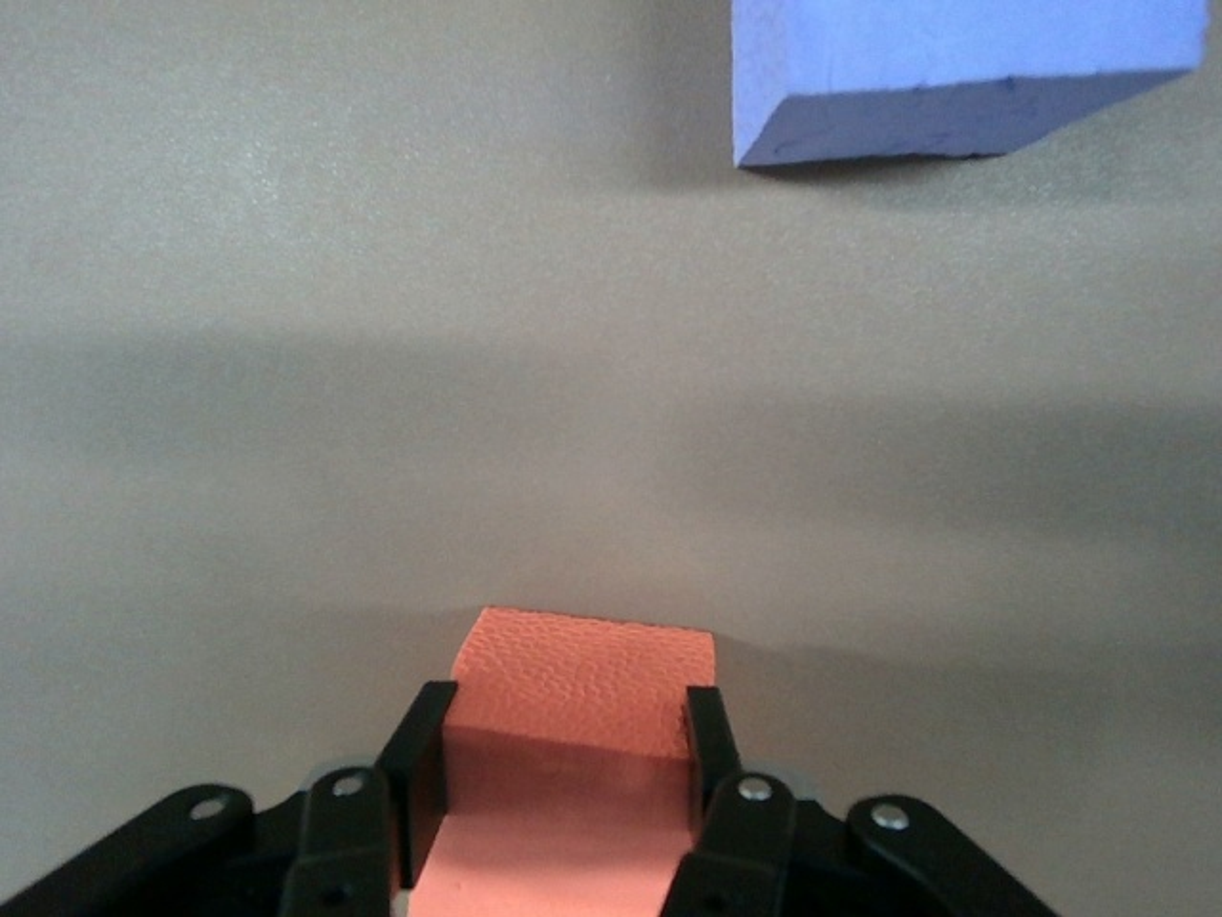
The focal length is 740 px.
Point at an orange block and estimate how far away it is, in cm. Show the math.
Pixel: (566, 740)
Edge pixels: (447, 758), (685, 791)
Size in the image = sqrt((685 - 447)**2 + (791 - 758)**2) = 240 px
Physical size ~ 4.4 cm
Distance = focal length * physical size / size in the image = 740 * 4.4 / 240 = 13.6 cm
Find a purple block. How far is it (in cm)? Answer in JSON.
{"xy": [837, 77], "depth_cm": 11.1}
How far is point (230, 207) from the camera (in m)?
0.178
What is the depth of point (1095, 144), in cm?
16.1
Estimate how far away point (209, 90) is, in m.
0.173
